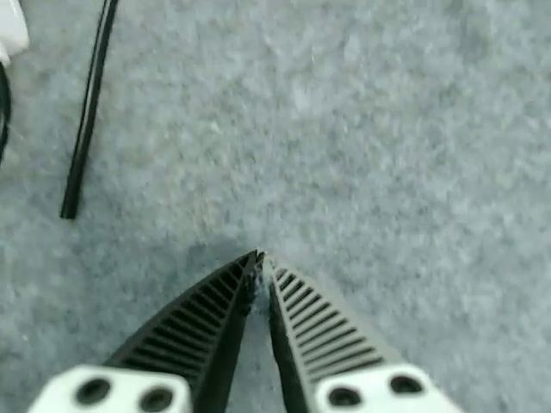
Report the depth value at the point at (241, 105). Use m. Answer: 0.146 m
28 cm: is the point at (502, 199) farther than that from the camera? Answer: No
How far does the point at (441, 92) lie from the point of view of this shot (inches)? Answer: 5.3 in
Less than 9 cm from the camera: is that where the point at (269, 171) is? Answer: No
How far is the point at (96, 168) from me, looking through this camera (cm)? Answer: 15.4 cm
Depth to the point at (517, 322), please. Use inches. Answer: 4.8 in
